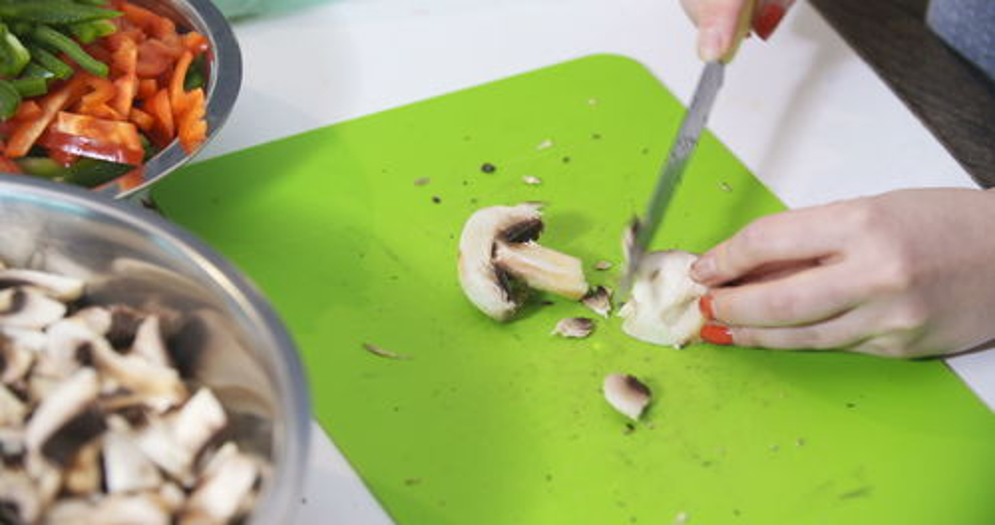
Q: Camera-to-mushroom scrap at pixel (x=512, y=261) range? Measure in cm.
A: Looks like 77.8 cm.
Q: The sliced red bell pepper at pixel (x=96, y=138) is how far from the camera? Measure in cm.
A: 76.5 cm.
Q: Between the mushroom cap at pixel (x=482, y=255) and the mushroom stem at pixel (x=544, y=269), what's the distance? Measure in cm.
A: Looks like 2.8 cm.
Q: does the knife at pixel (x=671, y=172) sit further than 39 cm away from the lens
(yes/no)
A: yes
Q: Of the surface at (x=516, y=76) and the surface at (x=192, y=339), which sits deeper in the scene?
A: Farther: the surface at (x=516, y=76)
Q: Give me the range from the camera to the mushroom stem at pixel (x=544, y=269). Measure in cm.
A: I'd estimate 78.0 cm.
Q: For this image, is the mushroom cap at pixel (x=482, y=255) less than 100 cm away from the camera? (yes/no)
A: yes
